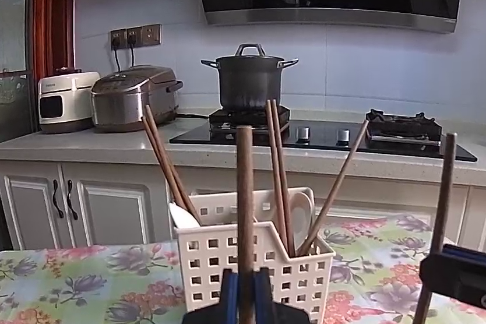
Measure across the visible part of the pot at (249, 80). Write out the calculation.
Physical size ~ 25.4 cm
Edges: (220, 90), (298, 59)
Size in pixels = sqrt((298 - 220)**2 + (90 - 59)**2) = 84 px
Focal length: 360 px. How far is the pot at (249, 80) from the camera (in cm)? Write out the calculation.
Distance from the camera = focal length * physical size / size in pixels = 360 * 25.4 / 84 = 108.9 cm
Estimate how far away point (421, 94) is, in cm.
120.0
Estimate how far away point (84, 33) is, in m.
1.467
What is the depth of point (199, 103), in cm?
143.5
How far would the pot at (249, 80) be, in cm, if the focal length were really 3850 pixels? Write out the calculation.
Distance from the camera = focal length * physical size / size in pixels = 3850 * 25.4 / 84 = 1164.2 cm
